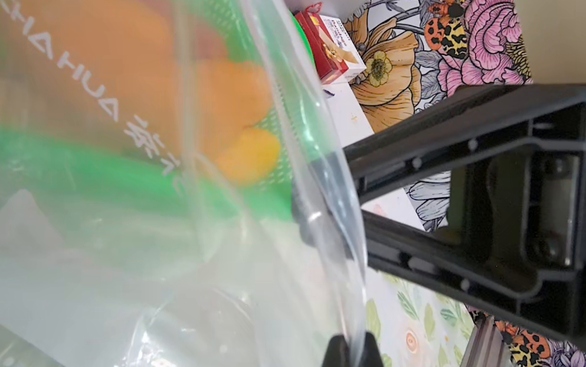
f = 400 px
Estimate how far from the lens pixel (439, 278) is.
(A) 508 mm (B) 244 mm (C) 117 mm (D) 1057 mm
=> C
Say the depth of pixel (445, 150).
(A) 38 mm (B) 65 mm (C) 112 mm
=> C
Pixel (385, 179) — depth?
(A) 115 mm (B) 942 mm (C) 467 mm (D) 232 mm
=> A
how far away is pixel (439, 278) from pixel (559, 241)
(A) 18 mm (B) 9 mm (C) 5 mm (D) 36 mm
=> D
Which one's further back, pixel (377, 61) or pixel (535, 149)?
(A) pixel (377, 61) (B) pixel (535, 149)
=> A
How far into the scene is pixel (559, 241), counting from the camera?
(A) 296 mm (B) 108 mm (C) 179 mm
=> B
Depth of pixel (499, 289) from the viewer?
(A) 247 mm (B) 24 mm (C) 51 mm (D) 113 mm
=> D
